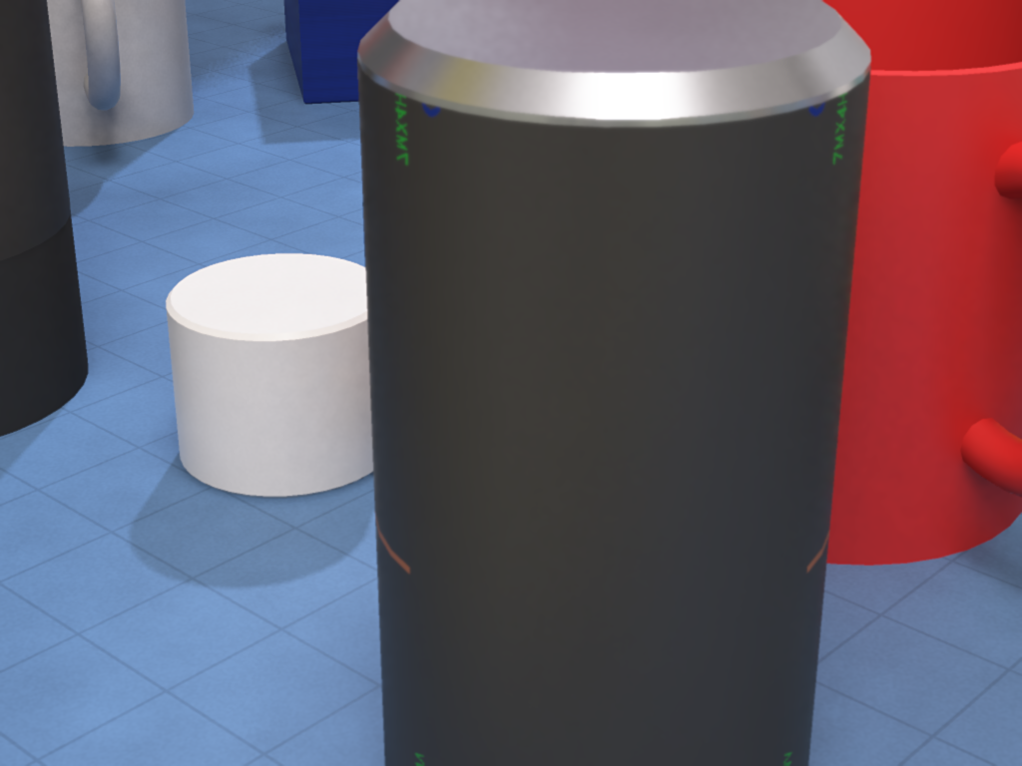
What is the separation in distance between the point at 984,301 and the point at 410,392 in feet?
0.443

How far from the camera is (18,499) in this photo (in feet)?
1.177

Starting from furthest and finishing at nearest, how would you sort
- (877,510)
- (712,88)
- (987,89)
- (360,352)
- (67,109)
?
(67,109), (360,352), (877,510), (987,89), (712,88)

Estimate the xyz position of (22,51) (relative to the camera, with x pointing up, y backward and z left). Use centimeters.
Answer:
(6.9, -36.4, 10.2)

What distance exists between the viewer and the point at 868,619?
0.318 metres

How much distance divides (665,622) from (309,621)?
0.355ft

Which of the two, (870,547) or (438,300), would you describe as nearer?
(438,300)

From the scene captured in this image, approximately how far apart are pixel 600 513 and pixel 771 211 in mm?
43

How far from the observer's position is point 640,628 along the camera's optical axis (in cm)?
22.5

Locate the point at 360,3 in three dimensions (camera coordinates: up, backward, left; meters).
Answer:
(0.132, -0.606, 0.052)

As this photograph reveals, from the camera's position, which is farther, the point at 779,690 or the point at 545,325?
the point at 779,690

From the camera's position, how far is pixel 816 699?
29.6cm

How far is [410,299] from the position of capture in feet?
0.719

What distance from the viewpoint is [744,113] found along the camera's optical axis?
0.653 ft

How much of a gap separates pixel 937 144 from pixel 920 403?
5.0 cm

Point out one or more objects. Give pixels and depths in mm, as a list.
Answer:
- cylinder [272, 374]: 346 mm

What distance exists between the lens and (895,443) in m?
0.324

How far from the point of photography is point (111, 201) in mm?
525
